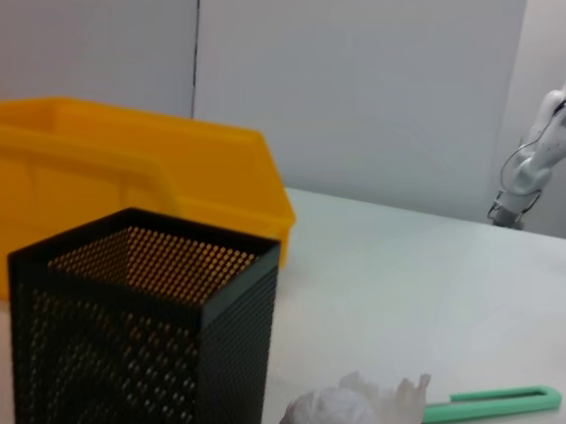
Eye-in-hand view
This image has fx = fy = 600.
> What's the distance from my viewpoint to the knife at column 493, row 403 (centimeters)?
33.0 centimeters
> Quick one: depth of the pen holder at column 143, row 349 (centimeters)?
18.5 centimeters
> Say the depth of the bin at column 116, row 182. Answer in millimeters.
328 millimeters
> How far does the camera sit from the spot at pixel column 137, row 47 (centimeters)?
67.4 centimeters
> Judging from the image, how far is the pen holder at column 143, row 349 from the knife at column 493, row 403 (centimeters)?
22.4 centimeters
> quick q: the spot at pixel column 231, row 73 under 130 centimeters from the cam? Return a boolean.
true
